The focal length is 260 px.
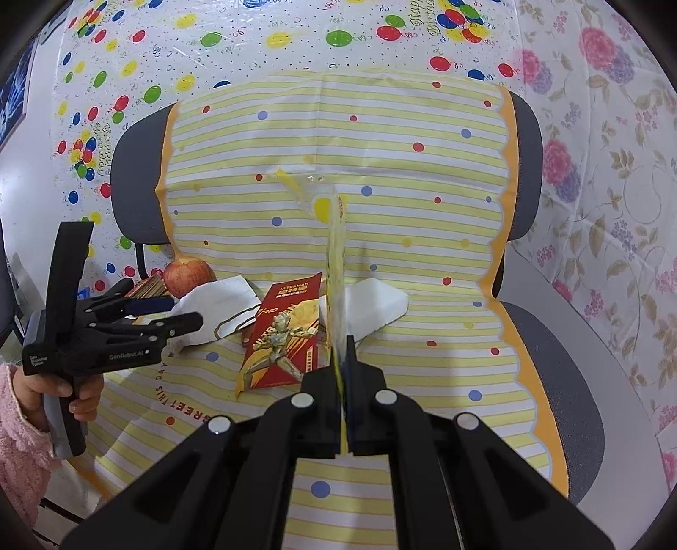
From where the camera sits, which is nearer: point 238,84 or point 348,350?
point 348,350

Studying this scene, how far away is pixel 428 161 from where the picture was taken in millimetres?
313

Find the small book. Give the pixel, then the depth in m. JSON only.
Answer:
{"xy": [148, 286], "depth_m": 0.386}

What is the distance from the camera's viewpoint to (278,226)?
0.372m

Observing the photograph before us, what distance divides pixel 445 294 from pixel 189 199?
0.438 metres

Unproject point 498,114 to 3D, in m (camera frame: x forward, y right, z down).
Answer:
(0.271, 0.239, -0.255)

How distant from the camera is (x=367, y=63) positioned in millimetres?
383

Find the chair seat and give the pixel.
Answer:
(563, 360)

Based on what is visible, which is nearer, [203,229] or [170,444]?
[170,444]

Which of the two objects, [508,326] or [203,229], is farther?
[203,229]

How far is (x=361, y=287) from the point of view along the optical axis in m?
0.340

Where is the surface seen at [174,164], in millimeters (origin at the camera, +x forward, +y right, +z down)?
(345, -278, -207)

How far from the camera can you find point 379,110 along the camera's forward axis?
11.88 inches

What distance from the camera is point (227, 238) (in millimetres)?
387

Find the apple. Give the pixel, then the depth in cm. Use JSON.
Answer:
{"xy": [188, 277], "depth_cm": 37.0}

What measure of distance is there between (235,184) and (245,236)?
84 mm

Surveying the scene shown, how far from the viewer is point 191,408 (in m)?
0.204

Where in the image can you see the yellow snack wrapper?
[337, 262]

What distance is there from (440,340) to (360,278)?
16.4 centimetres

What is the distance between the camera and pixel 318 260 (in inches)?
15.75

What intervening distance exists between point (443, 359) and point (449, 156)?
0.267 metres
